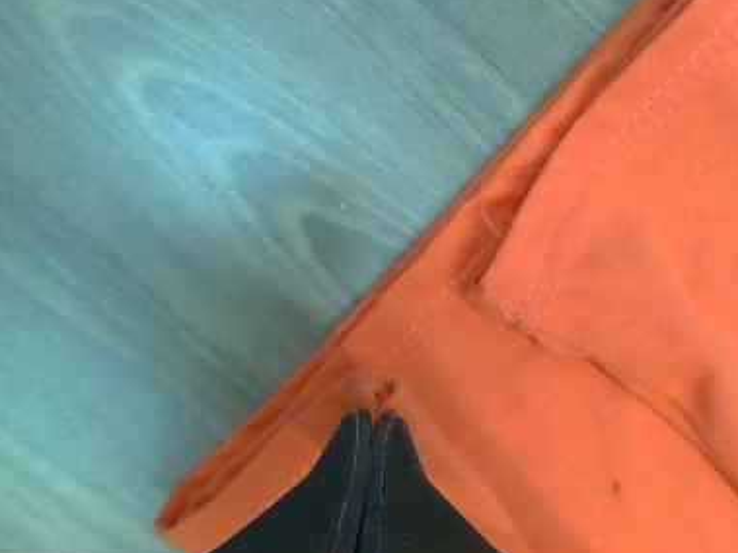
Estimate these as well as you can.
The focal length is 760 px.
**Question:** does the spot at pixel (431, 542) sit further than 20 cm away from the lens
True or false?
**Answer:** false

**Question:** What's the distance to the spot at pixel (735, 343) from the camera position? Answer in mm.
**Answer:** approx. 214 mm

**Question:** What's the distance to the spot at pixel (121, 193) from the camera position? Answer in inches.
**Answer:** approx. 8 in

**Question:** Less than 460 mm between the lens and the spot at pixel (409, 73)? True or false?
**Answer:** true

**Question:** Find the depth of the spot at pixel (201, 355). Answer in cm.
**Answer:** approx. 20 cm

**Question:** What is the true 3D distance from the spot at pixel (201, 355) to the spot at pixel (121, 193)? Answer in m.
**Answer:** approx. 0.04 m

